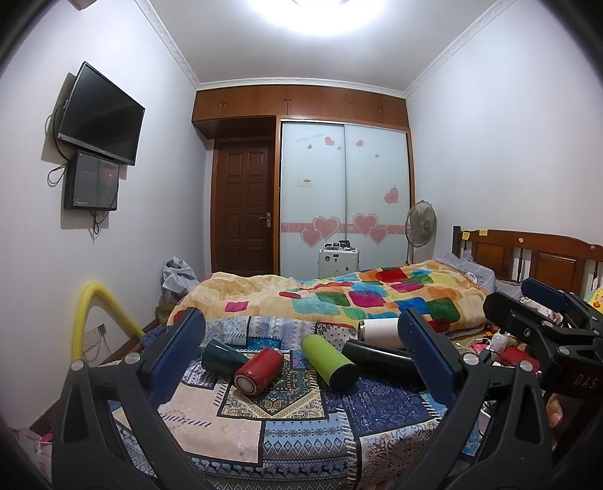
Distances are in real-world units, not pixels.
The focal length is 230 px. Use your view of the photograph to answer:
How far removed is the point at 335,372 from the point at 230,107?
2648mm

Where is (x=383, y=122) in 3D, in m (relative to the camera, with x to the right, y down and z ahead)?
(0.935, -1.384, 2.291)

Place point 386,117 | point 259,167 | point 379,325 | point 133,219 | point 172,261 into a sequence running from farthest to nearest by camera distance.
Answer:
point 259,167 → point 386,117 → point 172,261 → point 133,219 → point 379,325

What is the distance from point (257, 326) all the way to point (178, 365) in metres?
0.682

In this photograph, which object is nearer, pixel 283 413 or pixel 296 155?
pixel 283 413

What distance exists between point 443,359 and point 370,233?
95.55 inches

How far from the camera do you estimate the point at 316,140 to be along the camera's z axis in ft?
7.569

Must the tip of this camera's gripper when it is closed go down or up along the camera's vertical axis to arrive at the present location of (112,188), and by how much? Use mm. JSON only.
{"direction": "up", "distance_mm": 351}

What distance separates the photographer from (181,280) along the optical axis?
1739 mm

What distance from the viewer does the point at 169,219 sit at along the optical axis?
1.902 metres

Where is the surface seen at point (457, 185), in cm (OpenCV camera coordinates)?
(131.6, -48.8, 160.3)

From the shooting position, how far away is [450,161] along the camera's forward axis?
1658mm

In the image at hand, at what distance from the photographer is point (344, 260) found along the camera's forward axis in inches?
79.27

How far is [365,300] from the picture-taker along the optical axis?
98.9cm

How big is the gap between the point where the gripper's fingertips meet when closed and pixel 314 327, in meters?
0.669

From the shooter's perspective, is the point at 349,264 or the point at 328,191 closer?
the point at 349,264

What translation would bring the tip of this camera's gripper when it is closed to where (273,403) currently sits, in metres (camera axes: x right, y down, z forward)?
(-0.051, 0.248, 0.203)

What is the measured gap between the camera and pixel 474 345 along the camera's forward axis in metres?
0.700

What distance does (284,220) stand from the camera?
236.8 cm

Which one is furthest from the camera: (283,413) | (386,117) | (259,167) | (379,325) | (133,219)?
(259,167)

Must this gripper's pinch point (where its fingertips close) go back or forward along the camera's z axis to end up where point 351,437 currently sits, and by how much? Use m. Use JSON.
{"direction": "forward", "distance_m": 0.113}

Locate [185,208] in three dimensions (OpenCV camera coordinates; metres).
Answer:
(-1.258, -0.371, 2.250)

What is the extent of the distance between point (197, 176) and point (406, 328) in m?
2.934

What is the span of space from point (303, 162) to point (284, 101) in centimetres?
74.6

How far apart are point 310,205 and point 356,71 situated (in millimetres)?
1597

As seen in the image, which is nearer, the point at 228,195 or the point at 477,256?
the point at 477,256

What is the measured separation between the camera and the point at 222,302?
0.868m
